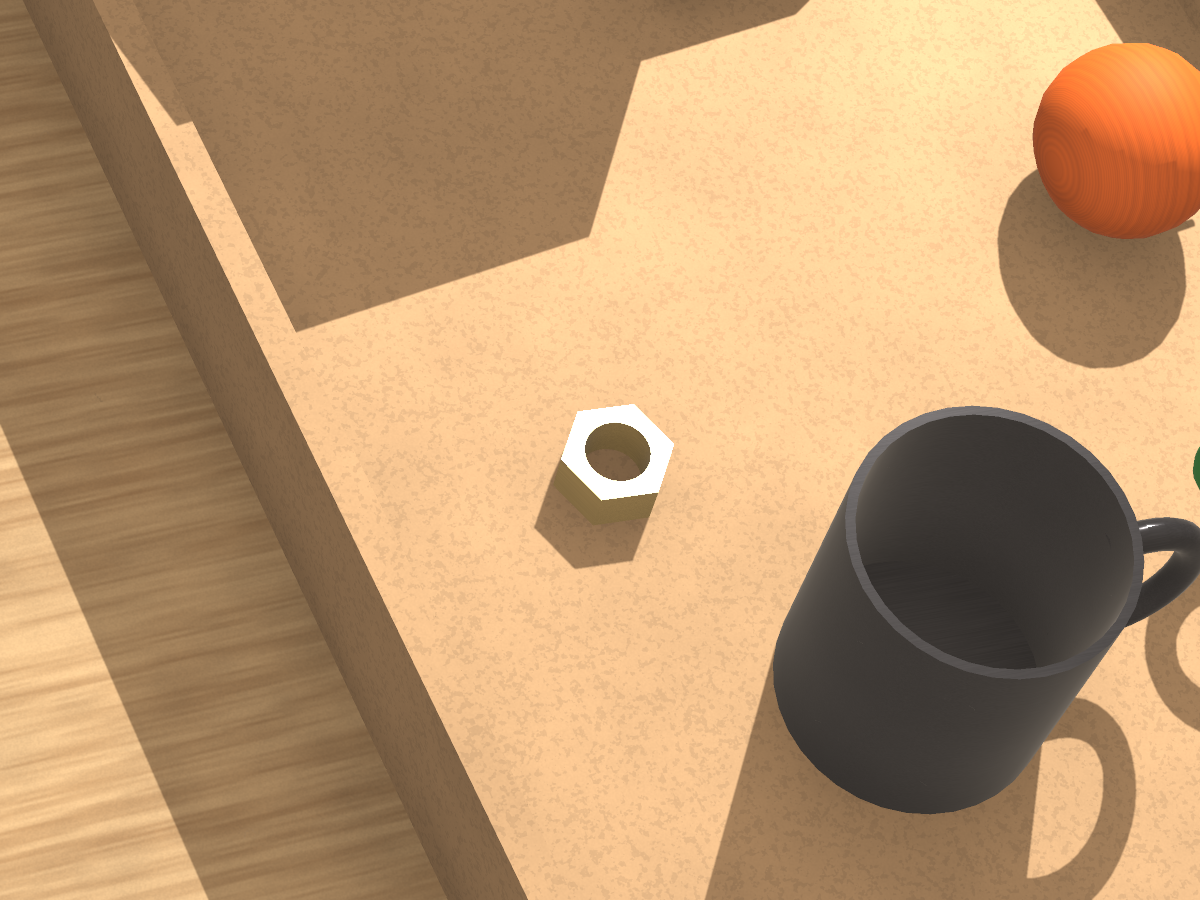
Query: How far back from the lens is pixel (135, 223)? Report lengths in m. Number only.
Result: 0.976
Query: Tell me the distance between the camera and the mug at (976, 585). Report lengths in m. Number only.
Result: 0.962
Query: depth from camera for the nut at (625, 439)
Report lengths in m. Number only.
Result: 0.963
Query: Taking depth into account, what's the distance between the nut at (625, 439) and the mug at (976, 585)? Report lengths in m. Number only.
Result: 0.120
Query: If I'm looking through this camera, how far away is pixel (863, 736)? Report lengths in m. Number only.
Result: 0.894
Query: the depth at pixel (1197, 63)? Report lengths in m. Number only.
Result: 1.087
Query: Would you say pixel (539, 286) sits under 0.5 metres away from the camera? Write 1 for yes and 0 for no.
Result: 0
